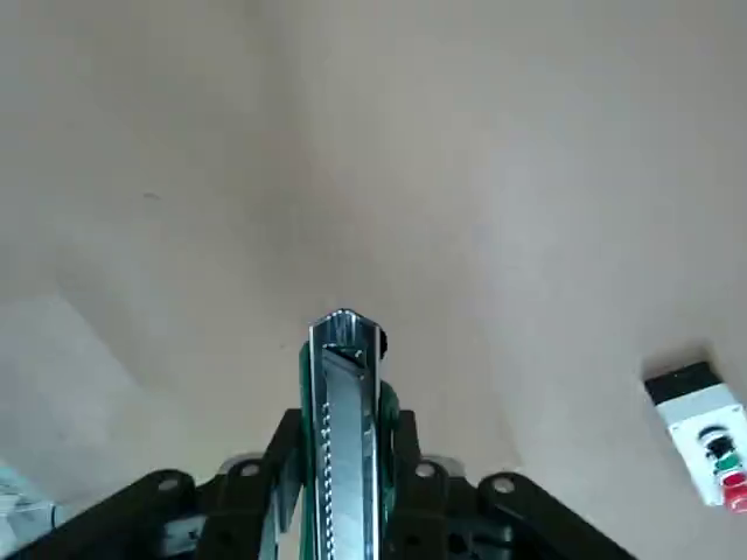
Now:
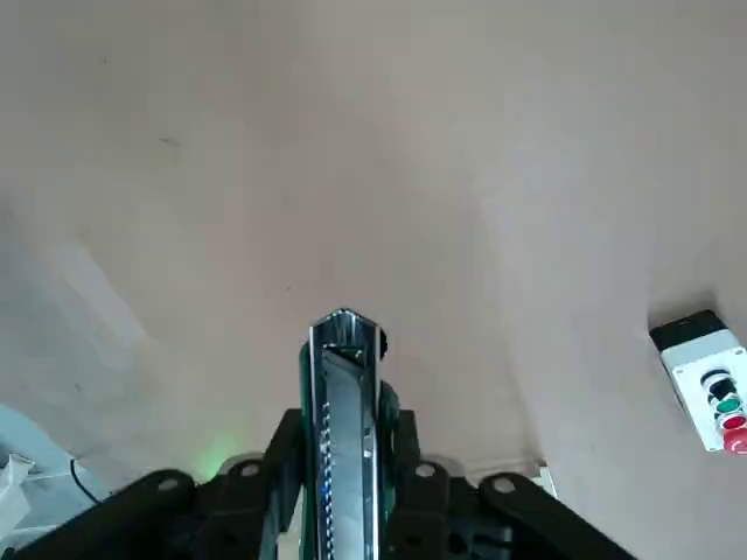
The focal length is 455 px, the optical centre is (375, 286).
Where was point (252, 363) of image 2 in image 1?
[237, 411]
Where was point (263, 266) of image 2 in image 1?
[247, 316]
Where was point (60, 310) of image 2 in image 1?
[39, 358]
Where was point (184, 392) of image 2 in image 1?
[168, 439]
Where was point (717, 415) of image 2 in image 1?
[716, 472]
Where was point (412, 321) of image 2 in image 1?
[400, 371]
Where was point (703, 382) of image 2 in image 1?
[700, 438]
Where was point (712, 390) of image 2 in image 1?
[710, 447]
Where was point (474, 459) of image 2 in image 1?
hidden
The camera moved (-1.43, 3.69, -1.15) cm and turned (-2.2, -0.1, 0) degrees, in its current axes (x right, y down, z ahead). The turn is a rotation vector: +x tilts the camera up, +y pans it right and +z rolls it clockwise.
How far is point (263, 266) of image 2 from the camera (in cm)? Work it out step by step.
Match in image 1: (247, 316)
Lens distortion: small
Without the rotation = (247, 316) rotated by (2.2, 0.1, 0) degrees = (248, 298)
Shift in y = 298 - 266 = 32 px
Pixels from centre = 298 - 286 = 12 px
Depth = (focal length · move down - pixels from centre · move ahead) / shift = (455 · 3.69 - 12 · (-1.15)) / 32 = (1678.95 - (-13.8)) / 32 = 1692.75 / 32 = 52.9 cm
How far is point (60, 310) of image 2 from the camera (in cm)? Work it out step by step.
Match in image 1: (39, 358)
Lens distortion: small
Without the rotation = (39, 358) rotated by (2.2, 0.1, 0) degrees = (42, 340)
Shift in y = 340 - 310 = 30 px
Pixels from centre = 340 - 286 = 54 px
Depth = (focal length · move down - pixels from centre · move ahead) / shift = (455 · 3.69 - 54 · (-1.15)) / 30 = (1678.95 - (-62.1)) / 30 = 1741.05 / 30 = 58.0 cm
